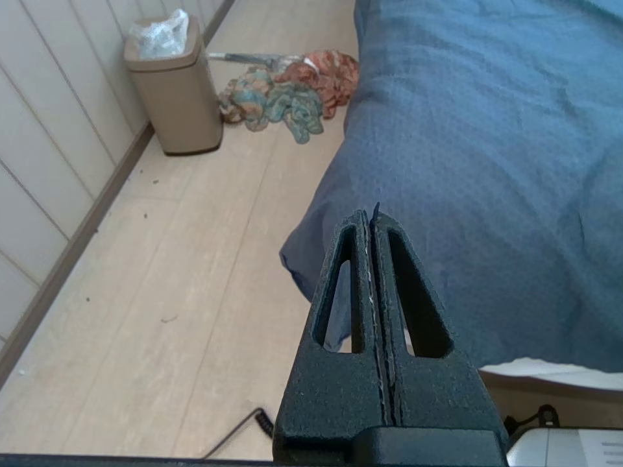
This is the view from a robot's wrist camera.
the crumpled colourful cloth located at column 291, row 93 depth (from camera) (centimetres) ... 133.4
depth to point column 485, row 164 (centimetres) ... 35.0
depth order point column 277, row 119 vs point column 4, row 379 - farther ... point column 277, row 119
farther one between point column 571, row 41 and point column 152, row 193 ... point column 152, row 193
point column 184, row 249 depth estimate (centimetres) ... 110.8
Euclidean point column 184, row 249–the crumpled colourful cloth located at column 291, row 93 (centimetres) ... 59.3
